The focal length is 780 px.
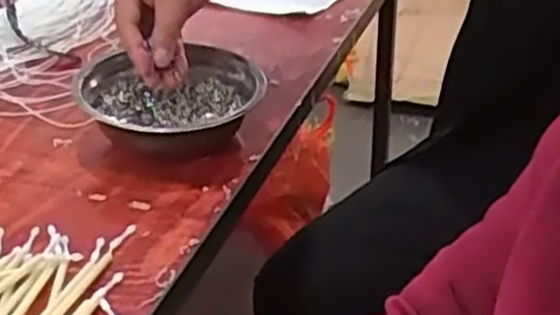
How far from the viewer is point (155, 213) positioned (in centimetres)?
58.4

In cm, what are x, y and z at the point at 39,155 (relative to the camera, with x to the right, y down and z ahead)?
(-20.4, -0.2, 65.7)

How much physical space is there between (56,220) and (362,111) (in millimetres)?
1599

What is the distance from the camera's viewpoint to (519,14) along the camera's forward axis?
684mm

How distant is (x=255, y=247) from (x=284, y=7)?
0.342 meters

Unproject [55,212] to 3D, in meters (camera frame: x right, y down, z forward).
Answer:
(-0.170, 0.041, 0.584)

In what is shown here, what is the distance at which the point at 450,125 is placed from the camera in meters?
0.755

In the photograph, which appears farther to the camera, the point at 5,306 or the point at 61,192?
the point at 61,192

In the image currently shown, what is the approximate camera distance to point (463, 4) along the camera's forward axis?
2575 millimetres

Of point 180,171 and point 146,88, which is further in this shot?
point 146,88

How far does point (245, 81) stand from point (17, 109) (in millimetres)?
226

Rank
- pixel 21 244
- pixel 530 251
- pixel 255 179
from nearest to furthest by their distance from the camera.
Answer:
pixel 530 251, pixel 21 244, pixel 255 179

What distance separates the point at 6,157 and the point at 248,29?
35.8 centimetres

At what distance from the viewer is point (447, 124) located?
76.0 cm

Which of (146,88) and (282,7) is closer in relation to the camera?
(146,88)

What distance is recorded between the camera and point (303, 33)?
92.3cm

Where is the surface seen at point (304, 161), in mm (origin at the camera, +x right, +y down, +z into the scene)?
(34, 6, 1072)

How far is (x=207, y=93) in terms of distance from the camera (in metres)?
0.715

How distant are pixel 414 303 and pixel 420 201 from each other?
357mm

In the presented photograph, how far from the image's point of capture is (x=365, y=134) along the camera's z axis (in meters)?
2.148

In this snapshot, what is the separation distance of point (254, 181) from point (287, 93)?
0.517 ft

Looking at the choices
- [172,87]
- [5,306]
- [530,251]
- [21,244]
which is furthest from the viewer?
[172,87]

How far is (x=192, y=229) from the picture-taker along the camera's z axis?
0.565m
